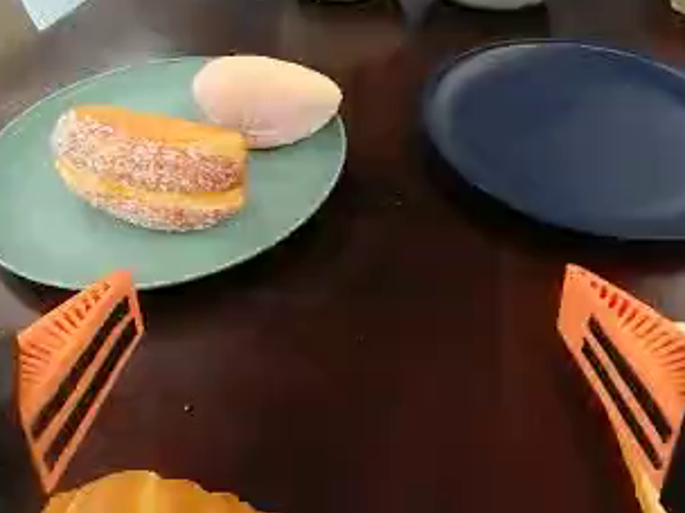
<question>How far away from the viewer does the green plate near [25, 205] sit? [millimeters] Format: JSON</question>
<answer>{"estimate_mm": 343}</answer>
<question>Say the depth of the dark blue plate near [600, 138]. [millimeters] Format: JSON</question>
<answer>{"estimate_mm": 403}</answer>
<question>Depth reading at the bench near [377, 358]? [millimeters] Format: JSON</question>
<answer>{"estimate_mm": 289}</answer>
